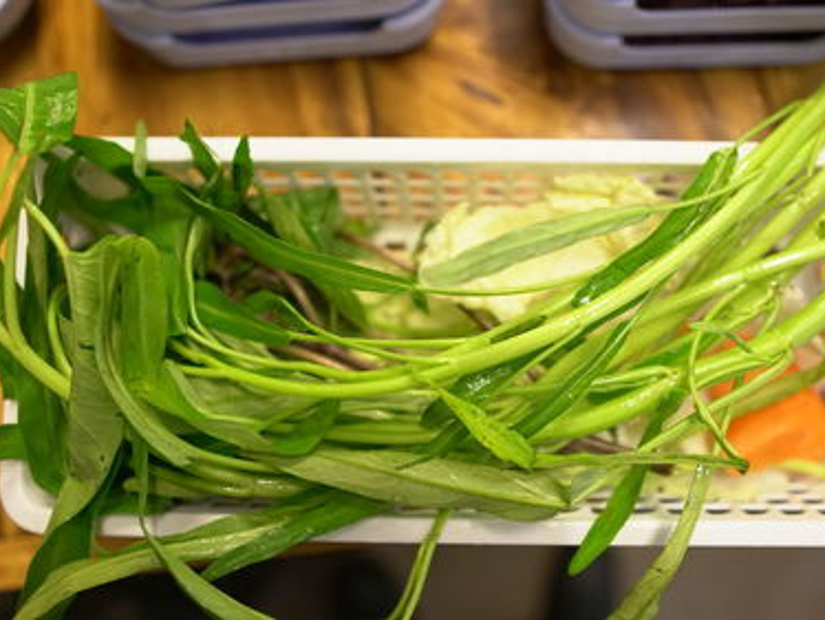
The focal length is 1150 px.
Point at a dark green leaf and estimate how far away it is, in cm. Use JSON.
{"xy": [431, 482], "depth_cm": 31.9}
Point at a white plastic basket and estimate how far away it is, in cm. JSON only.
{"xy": [768, 517], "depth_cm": 36.2}
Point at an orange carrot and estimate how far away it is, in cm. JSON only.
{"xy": [784, 431], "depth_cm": 40.1}
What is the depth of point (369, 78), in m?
0.44
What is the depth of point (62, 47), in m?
0.44
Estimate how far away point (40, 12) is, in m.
0.44
